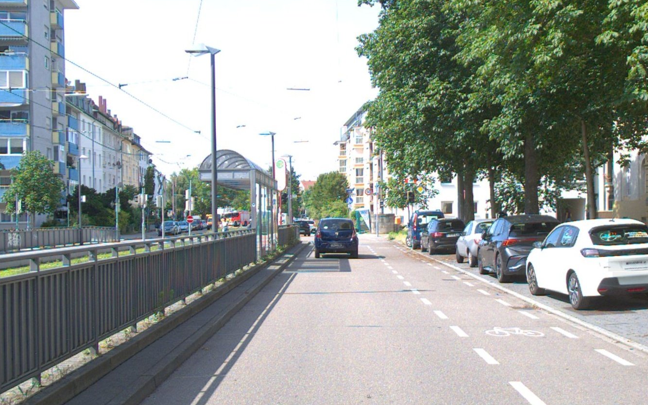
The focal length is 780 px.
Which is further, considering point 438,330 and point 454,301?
point 454,301

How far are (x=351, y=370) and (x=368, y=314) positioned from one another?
4942 millimetres

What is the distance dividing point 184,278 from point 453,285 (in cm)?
845

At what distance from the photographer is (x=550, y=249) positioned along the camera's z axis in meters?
14.8

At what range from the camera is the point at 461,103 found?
27.7 m

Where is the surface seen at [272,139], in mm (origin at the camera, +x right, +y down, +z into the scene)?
(-2018, -2370, 31283)

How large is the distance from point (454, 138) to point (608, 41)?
13.1 m

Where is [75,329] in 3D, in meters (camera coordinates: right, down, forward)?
(-2.09, 1.01, 6.66)

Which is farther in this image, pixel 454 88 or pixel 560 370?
pixel 454 88

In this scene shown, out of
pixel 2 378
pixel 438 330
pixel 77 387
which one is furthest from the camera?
pixel 438 330

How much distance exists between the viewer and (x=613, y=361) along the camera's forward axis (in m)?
8.53

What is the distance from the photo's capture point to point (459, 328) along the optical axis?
1114 cm

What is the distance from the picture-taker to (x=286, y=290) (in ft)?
55.5

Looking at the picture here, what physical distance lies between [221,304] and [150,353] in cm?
477

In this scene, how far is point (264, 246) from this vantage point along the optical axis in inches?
956

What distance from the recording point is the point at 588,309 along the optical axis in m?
13.2

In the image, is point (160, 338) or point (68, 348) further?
point (160, 338)

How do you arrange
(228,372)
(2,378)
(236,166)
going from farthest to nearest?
(236,166) > (228,372) > (2,378)

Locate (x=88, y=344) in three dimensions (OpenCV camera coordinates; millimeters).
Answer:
(-2101, 1207, 7053)

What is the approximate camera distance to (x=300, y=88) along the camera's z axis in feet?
145

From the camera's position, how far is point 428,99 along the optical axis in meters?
29.4

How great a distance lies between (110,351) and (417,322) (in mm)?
5473

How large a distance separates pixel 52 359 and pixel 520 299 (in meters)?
11.1
